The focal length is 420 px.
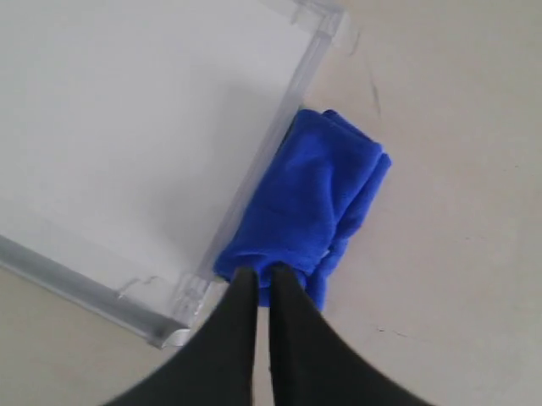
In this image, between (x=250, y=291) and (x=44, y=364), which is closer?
(x=250, y=291)

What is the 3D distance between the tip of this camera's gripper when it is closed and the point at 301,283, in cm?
19.0

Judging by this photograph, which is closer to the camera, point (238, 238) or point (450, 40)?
point (238, 238)

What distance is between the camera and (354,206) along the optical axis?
321 mm

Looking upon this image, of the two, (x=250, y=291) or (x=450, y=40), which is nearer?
(x=250, y=291)

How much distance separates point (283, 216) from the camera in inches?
12.05

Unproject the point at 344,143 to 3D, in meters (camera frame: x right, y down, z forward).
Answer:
(0.055, -0.031, 0.308)

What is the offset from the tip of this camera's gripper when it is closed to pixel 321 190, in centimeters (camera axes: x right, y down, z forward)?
(3.9, -2.8, 19.0)

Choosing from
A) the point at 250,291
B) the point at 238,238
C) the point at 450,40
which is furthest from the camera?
the point at 450,40

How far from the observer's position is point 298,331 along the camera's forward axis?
83mm

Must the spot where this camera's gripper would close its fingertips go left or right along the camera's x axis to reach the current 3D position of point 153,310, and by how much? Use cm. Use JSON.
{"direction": "left", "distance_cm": 9.1}

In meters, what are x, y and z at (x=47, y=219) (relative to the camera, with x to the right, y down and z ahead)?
(-0.174, 0.027, 0.329)

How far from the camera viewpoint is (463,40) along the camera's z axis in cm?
36.7

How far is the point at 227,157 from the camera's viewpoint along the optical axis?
34.2 cm

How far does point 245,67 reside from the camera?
348 millimetres

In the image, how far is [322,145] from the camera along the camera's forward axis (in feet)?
1.030

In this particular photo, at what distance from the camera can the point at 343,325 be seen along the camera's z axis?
34.3cm

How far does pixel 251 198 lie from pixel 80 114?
0.497ft

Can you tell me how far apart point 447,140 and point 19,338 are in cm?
38.1

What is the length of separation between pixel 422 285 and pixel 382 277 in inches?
1.34

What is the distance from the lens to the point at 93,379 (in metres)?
0.328

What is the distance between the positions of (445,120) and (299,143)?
0.138m

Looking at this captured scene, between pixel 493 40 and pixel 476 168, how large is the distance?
0.115m

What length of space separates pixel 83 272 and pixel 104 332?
5.0cm

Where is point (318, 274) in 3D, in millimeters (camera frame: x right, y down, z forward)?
(36, 67, 312)

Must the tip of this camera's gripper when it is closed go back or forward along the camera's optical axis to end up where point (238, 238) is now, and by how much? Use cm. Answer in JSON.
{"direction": "forward", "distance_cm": 19.0}

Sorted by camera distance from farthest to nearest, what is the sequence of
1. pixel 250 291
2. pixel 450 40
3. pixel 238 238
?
pixel 450 40 > pixel 238 238 > pixel 250 291
